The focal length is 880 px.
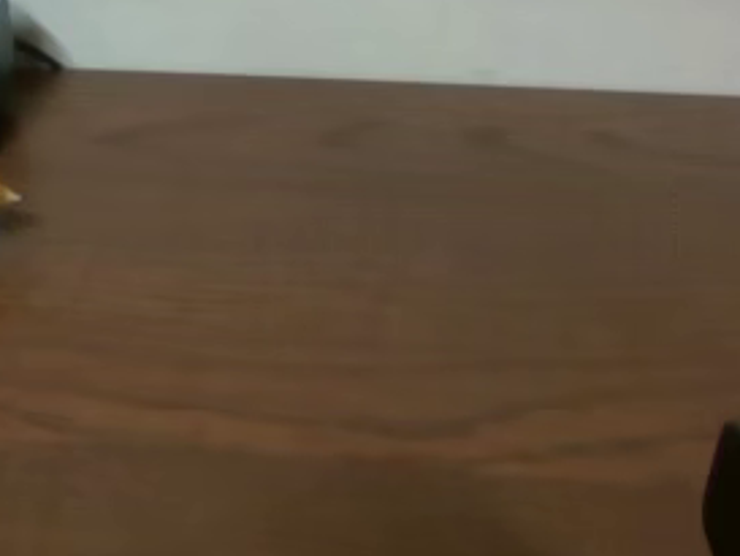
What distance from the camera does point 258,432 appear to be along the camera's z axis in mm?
333

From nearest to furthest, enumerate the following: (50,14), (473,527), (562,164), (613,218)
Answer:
(473,527) → (613,218) → (562,164) → (50,14)

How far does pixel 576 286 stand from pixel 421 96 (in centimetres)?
21.2

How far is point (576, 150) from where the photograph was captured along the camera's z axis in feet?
1.76

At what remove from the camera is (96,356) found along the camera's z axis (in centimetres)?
35.8

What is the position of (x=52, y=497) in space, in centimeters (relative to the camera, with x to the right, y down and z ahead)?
(-11.0, 7.6, 30.0)

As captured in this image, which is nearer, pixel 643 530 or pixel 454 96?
pixel 643 530

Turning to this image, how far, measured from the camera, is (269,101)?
22.26 inches

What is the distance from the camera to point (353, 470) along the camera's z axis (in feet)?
1.06

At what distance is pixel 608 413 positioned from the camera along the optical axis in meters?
0.36

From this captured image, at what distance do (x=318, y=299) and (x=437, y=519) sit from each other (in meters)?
0.12

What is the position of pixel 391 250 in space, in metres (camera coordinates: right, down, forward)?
(0.009, -0.014, 0.437)

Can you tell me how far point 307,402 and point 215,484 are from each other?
0.174 ft

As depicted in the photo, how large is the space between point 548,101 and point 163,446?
0.38m

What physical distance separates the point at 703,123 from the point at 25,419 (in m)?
0.45

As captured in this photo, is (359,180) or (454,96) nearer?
(359,180)

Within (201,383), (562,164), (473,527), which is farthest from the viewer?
(562,164)

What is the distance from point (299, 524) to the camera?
0.991 feet

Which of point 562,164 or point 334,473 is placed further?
point 562,164

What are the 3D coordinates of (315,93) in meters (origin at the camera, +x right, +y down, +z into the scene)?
(-0.037, -0.123, 0.582)

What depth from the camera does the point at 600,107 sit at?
59.2 cm

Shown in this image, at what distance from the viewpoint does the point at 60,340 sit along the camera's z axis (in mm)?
364

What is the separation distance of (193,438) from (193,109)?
28.3 cm
